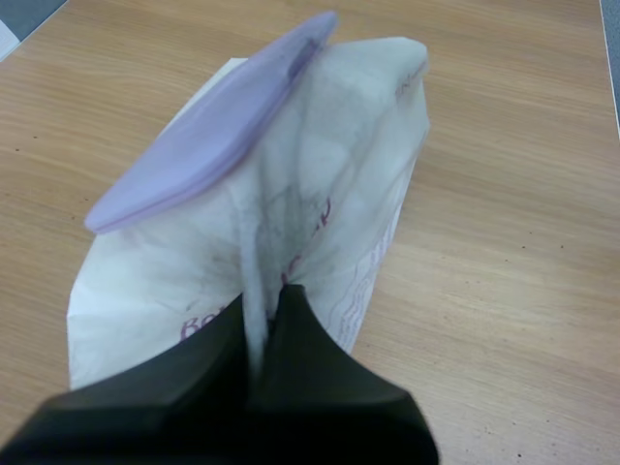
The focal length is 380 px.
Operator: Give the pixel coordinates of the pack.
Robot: 330,173
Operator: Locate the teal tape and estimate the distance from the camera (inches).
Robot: not in this picture
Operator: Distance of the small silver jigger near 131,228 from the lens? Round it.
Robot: no small silver jigger in this image
